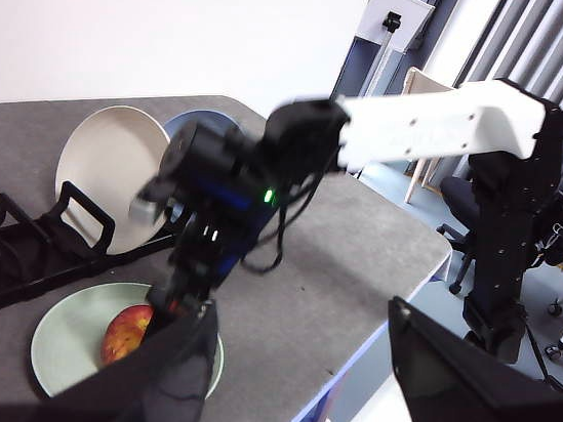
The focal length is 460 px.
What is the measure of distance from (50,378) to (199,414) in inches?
16.86

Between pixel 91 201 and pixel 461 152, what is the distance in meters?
0.47

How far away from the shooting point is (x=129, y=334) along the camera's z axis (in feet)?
1.69

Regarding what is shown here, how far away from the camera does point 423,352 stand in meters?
0.10

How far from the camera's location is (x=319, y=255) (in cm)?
85.6

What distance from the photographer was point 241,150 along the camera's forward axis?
14.72 inches

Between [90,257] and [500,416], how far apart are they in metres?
0.62

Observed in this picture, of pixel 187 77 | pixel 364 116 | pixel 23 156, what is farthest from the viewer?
pixel 187 77

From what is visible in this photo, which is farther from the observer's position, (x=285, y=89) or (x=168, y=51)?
(x=285, y=89)

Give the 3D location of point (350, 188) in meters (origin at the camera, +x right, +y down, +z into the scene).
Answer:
(0.172, -0.055, 1.156)

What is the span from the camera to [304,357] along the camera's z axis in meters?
0.63

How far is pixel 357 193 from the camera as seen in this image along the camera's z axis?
1.15m

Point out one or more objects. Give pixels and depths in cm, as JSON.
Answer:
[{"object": "apple", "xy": [128, 332], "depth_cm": 51.5}, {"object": "plate", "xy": [61, 332], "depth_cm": 52.1}]

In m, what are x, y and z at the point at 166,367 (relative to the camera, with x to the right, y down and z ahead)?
(-0.023, 0.031, 0.094)

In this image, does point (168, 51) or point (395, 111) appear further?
point (168, 51)

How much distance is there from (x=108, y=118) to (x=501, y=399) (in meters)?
0.67

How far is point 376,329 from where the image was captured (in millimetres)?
741

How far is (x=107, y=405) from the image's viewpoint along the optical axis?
7.9cm
